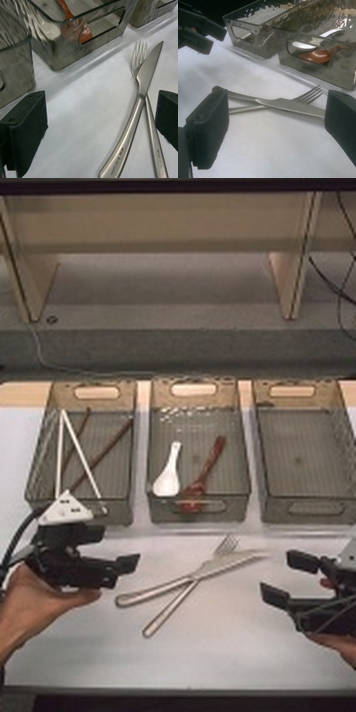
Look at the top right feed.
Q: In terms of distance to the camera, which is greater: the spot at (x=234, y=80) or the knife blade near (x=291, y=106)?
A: The spot at (x=234, y=80), by depth.
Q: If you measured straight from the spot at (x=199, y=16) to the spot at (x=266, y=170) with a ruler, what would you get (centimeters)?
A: It comes to 26.2 centimeters.
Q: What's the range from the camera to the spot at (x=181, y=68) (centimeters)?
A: It's about 40.1 centimeters away.
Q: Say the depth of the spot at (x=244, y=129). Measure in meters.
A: The depth is 0.225 meters.
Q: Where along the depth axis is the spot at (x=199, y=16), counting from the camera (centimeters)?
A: About 27.4 centimeters.
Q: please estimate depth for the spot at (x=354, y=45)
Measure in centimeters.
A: The camera is 19.1 centimeters from the spot at (x=354, y=45).
